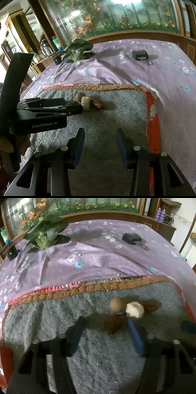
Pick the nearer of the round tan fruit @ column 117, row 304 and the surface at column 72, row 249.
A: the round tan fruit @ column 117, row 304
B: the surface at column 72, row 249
A
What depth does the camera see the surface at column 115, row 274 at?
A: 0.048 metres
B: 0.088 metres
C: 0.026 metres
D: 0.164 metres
D
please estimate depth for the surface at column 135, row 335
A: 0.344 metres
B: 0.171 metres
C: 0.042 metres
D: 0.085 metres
D
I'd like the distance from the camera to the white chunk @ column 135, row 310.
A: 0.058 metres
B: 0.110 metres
B
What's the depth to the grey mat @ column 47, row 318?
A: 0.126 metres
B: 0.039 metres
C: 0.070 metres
A
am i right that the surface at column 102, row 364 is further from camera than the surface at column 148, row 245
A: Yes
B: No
B
